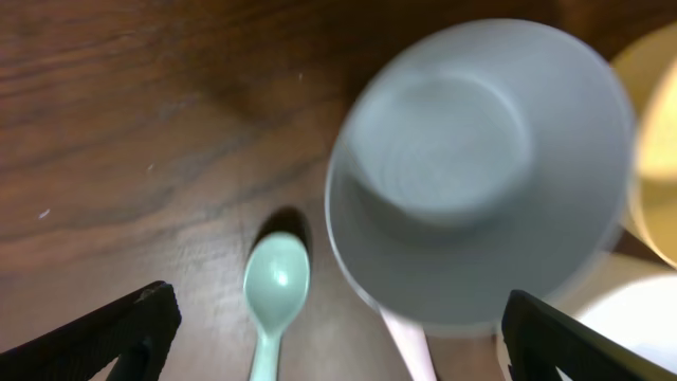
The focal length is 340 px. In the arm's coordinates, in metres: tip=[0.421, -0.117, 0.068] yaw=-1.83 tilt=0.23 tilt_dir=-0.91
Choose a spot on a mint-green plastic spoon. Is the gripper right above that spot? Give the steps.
Mint-green plastic spoon: pixel (278, 266)
Spot straight below the gripper: (313, 222)
Gap right in the picture: about -0.018 m
Gap up in the picture: about -0.018 m
Picture right, in the arm's axes = (cos(yaw), sin(yaw)) = (cos(-1.83), sin(-1.83)) = (-0.256, -0.967)
Picture up, in the arm's axes = (-sin(yaw), cos(yaw)) = (0.967, -0.256)
Move = gap right * picture right + gap up * picture up = -0.018 * (-0.256, -0.967) + (-0.018) * (0.967, -0.256) = (-0.013, 0.022) m
Target = tip + move = (0.421, -0.117) + (-0.013, 0.022) = (0.408, -0.095) m
Length of the move = sqrt((-0.013)^2 + 0.022^2) = 0.026 m
Lined up (within 0.02 m)? 0.026 >= 0.02, so no
